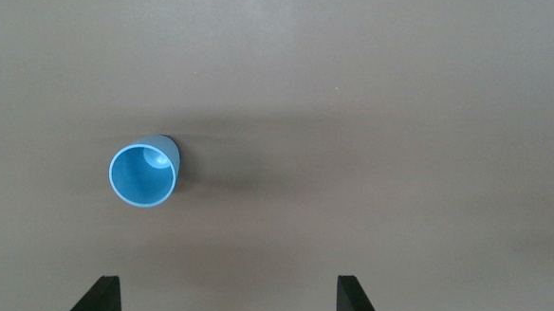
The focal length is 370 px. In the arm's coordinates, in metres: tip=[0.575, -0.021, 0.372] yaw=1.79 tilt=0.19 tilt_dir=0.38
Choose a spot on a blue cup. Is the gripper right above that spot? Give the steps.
Blue cup: pixel (143, 169)
Where the gripper would land: (237, 115)
Offset right in the picture ≈ -0.137 m
Offset up in the picture ≈ -0.071 m
Picture right, in the arm's axes = (cos(yaw), sin(yaw)) = (cos(1.79), sin(1.79)) = (-0.217, 0.976)
Picture up, in the arm's axes = (-sin(yaw), cos(yaw)) = (-0.976, -0.217)
Move = offset right × picture right + offset up × picture up = -0.137 × (-0.217, 0.976) + (-0.071) × (-0.976, -0.217) = (0.099, -0.118) m
New position = tip + move = (0.575, -0.021) + (0.099, -0.118) = (0.674, -0.139) m
Length of the move = √(0.099² + (-0.118)²) = 0.154 m
Lined up (within 0.02 m)? 0.154 ≥ 0.02, so no
